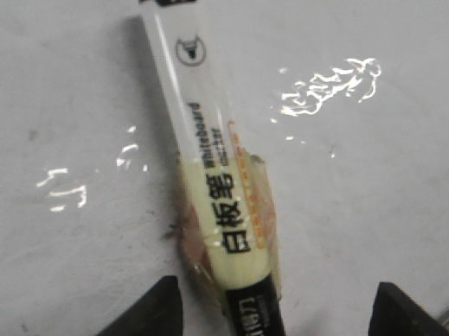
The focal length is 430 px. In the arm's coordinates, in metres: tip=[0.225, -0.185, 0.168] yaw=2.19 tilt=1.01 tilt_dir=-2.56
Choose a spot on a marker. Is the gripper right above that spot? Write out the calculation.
Marker: pixel (220, 190)
Going straight down, the gripper lands at: (275, 311)
Gap right in the picture ~ -0.017 m
Gap up in the picture ~ 0.018 m
Picture right, in the arm's axes = (cos(yaw), sin(yaw)) = (cos(2.19), sin(2.19)) = (-0.580, 0.814)
Picture up, in the arm's axes = (-sin(yaw), cos(yaw)) = (-0.814, -0.580)
Move = gap right * picture right + gap up * picture up = -0.017 * (-0.580, 0.814) + 0.018 * (-0.814, -0.580) = (-0.005, -0.024) m
New position = tip + move = (0.225, -0.185) + (-0.005, -0.024) = (0.220, -0.209) m
Length of the move = sqrt((-0.005)**2 + (-0.024)**2) = 0.025 m
Lined up (within 0.02 m)? 0.025 >= 0.02, so no
